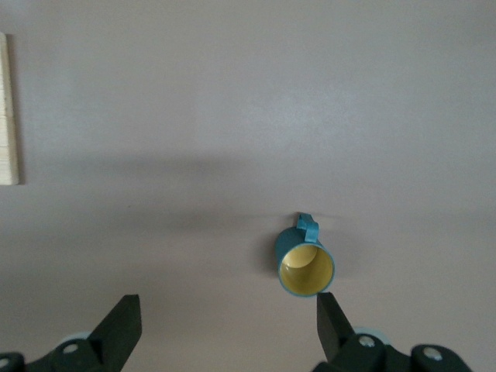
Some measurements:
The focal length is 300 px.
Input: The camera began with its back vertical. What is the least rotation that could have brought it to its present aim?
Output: 81 degrees
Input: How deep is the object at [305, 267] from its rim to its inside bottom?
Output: 3.2 inches
